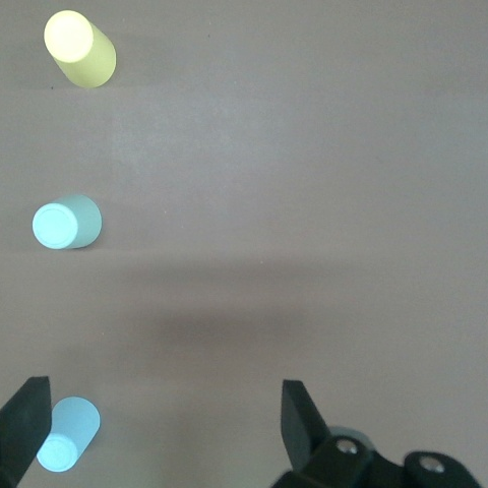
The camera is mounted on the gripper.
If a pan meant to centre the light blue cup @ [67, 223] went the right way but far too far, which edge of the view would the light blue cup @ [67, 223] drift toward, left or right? Right.
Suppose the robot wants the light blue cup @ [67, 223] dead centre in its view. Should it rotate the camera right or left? Left.
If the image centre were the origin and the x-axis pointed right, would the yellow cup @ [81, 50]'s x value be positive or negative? Negative.
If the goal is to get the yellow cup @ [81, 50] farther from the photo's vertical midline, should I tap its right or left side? Right.
